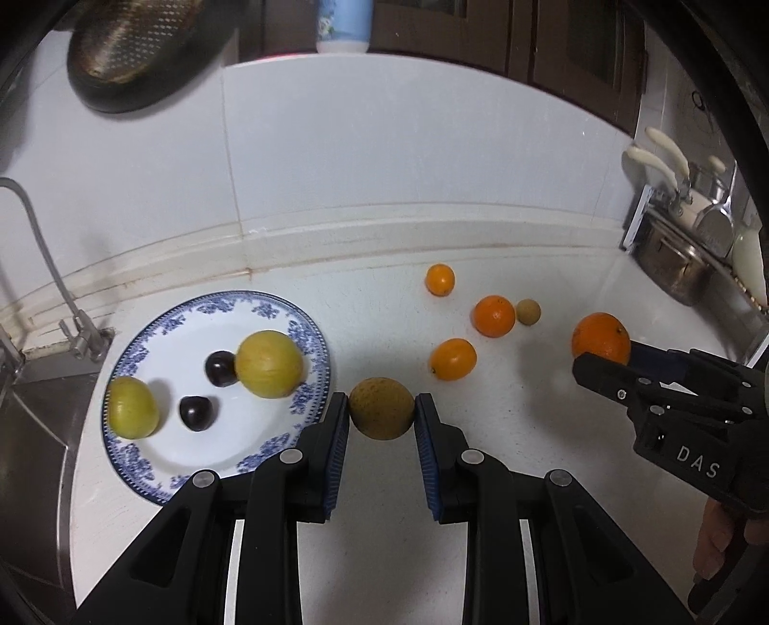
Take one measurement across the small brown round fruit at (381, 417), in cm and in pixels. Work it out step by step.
Actual span ≈ 2.6 cm
Endpoints: (381, 377), (381, 440)
Apparent span = 440 − 377 = 63 px
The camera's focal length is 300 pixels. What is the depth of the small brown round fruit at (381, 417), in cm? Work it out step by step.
Distance = focal length × actual span ÷ apparent span = 300 × 2.6 ÷ 63 = 12.4 cm
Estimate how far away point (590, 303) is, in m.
0.325
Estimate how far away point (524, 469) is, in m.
0.175
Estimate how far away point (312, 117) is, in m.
0.244
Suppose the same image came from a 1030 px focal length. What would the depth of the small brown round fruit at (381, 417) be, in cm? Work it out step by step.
Distance = focal length × actual span ÷ apparent span = 1030 × 2.6 ÷ 63 = 42.5 cm
